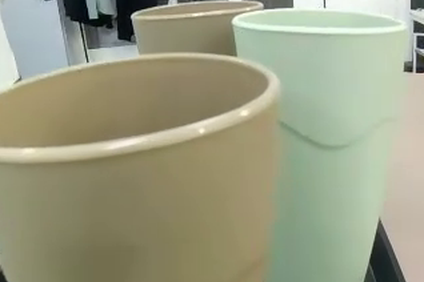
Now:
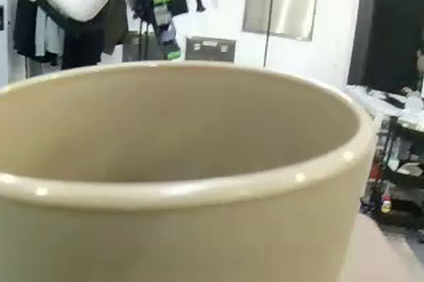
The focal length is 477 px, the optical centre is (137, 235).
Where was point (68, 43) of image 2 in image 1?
[120, 3]
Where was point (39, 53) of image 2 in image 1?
[92, 17]
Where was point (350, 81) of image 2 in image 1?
[413, 6]
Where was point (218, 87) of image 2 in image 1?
moved
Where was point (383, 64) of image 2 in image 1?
out of view
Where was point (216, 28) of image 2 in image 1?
out of view
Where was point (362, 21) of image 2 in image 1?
out of view
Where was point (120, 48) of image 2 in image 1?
out of view
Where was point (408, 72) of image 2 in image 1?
out of view
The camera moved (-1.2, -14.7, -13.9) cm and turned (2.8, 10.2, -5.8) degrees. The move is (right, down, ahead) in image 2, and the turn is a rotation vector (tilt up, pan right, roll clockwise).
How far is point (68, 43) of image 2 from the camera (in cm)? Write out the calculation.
In image 1: (120, 3)
Lens distortion: too large to triangulate
Estimated depth ≈ 373.8 cm
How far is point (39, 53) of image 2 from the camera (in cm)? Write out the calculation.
In image 1: (92, 17)
Lens distortion: too large to triangulate
Estimated depth ≈ 374.5 cm
